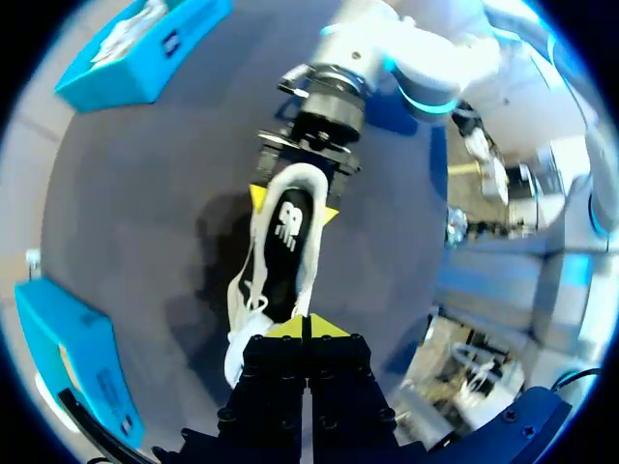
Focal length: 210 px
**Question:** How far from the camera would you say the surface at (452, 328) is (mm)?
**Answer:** 1432 mm

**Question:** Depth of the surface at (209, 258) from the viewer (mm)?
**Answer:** 274 mm

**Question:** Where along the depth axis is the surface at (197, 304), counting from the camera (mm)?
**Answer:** 268 mm

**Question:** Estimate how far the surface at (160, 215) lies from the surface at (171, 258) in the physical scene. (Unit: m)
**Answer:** 0.070 m

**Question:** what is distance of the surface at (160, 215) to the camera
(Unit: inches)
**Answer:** 10.0 in

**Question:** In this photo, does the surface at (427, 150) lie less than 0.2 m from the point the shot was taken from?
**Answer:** no

